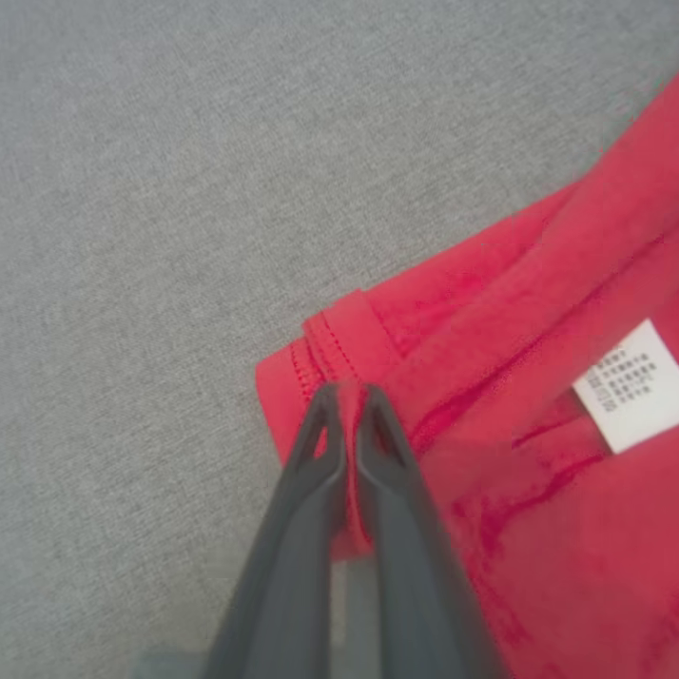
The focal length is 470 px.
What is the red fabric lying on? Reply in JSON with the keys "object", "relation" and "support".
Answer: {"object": "red fabric", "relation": "on", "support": "grey textured surface"}
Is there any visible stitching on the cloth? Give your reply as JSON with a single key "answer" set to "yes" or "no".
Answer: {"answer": "yes"}
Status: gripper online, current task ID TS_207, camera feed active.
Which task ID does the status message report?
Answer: The status message reports task ID TS_207.
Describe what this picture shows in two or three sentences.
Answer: A dark two-fingered gripper reaches in from the bottom of the picture and is at the edge of a piece of red fabric, with some of the fabric between its fingertips. The fabric has stitched hems and a white tag with dark printing, and it lies on a plain grey textured surface.
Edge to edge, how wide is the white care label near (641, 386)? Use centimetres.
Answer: 2.7
